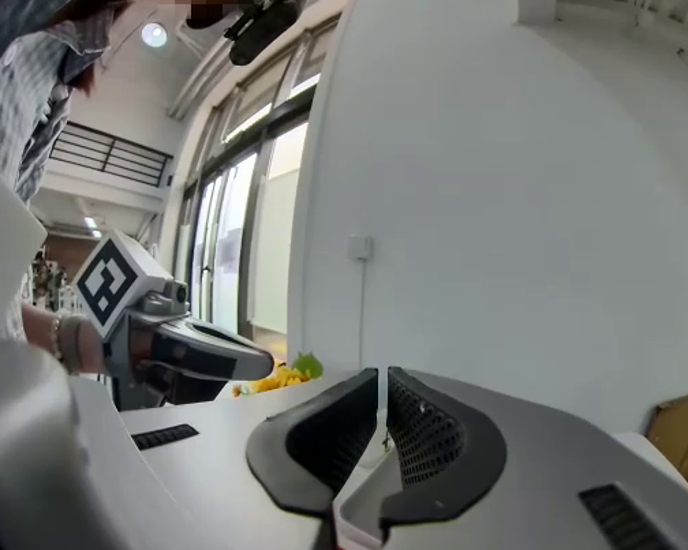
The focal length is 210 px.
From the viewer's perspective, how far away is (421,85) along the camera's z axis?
63.4cm

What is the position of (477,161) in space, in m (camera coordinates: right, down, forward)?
(0.415, -0.368, 0.522)

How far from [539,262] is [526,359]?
0.929 ft

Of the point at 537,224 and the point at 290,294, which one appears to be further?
the point at 290,294

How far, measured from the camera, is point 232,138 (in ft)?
7.10

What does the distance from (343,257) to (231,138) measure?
2.55 metres

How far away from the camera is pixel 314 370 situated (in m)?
0.43

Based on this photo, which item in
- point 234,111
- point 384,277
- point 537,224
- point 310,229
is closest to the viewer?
point 537,224

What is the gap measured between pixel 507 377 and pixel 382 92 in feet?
3.99

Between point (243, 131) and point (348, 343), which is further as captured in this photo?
point (243, 131)

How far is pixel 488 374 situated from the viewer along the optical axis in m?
0.48

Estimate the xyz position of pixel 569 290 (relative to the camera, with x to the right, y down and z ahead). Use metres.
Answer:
(0.610, 0.047, 0.363)

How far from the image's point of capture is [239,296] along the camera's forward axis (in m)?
1.71

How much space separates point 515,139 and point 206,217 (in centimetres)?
307.0

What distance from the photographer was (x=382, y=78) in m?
0.74

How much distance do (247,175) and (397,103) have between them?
1.77 m

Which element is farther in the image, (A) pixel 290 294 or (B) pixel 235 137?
(B) pixel 235 137

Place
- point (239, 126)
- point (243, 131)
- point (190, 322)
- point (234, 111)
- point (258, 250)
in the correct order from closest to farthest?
point (190, 322), point (258, 250), point (243, 131), point (239, 126), point (234, 111)

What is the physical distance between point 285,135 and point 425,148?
164.9 centimetres

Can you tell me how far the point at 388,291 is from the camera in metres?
0.69

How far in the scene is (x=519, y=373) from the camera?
43.1cm

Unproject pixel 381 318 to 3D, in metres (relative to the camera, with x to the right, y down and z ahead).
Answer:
(0.127, 0.152, 0.695)

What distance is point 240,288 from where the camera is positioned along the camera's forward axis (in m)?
1.72
